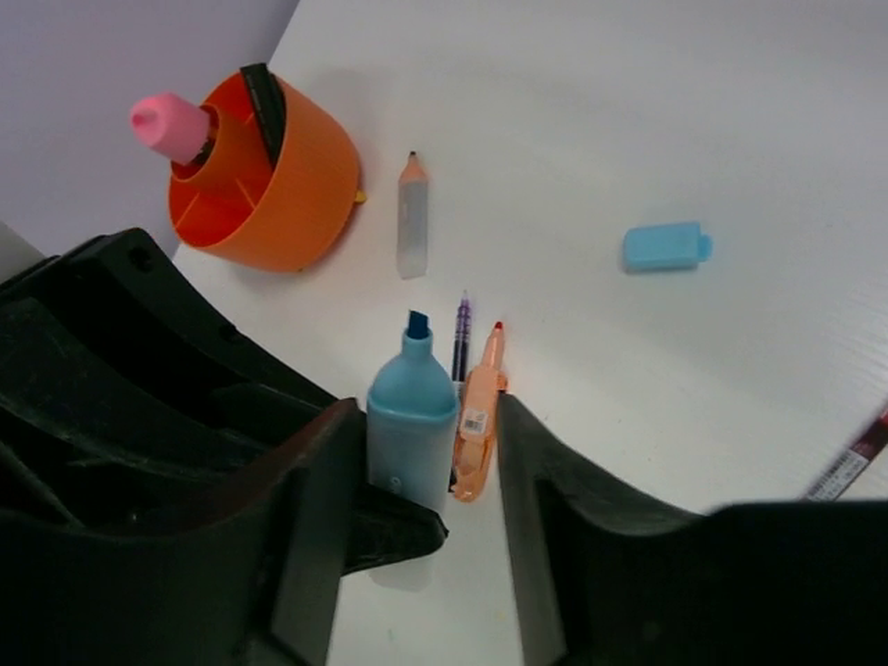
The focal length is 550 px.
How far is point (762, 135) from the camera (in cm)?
29.7
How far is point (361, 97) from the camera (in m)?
0.487
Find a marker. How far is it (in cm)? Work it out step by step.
Pixel: (414, 181)
Edge pixels: (411, 278), (414, 152)
Apparent size = √((414 - 411)² + (278 - 152)²) = 126 px
Physical size ≈ 10.2 cm
Distance from the camera = focal length × physical size / apparent size = 550 × 10.2 / 126 = 44.5 cm
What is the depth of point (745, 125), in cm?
30.3
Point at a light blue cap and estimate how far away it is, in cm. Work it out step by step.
Pixel: (663, 246)
Edge pixels: (623, 249), (711, 243)
Apparent size = √((711 - 623)² + (249 - 243)²) = 88 px
Physical size ≈ 4.6 cm
Distance from the camera = focal length × physical size / apparent size = 550 × 4.6 / 88 = 28.8 cm
